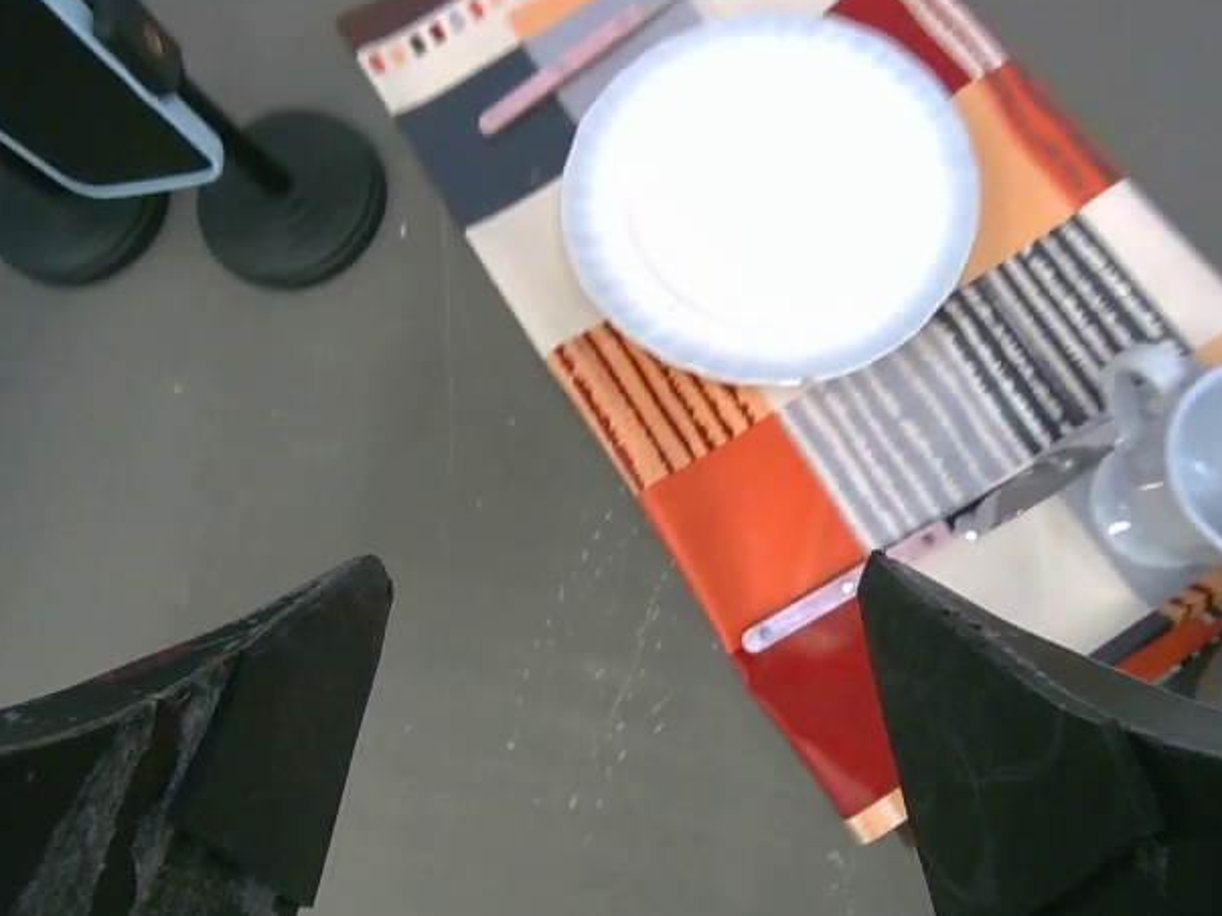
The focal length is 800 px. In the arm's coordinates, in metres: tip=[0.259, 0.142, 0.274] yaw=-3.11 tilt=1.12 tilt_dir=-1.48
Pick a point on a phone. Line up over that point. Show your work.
Phone: at (80, 118)
Where the gripper would land: (685, 630)
Gap right in the picture ≈ -0.232 m
Gap up in the picture ≈ 0.192 m
Picture right, in the arm's axes = (cos(yaw), sin(yaw)) = (cos(-3.11), sin(-3.11)) = (-1.000, -0.032)
Picture up, in the arm's axes = (-sin(yaw), cos(yaw)) = (0.032, -1.000)
Move = gap right × picture right + gap up × picture up = -0.232 × (-1.000, -0.032) + 0.192 × (0.032, -1.000) = (0.238, -0.185) m
New position = tip + move = (0.259, 0.142) + (0.238, -0.185) = (0.497, -0.043) m
Length of the move = √(0.238² + (-0.185)²) = 0.301 m
Already lined up (within 0.02 m)? 0.301 ≥ 0.02, so no
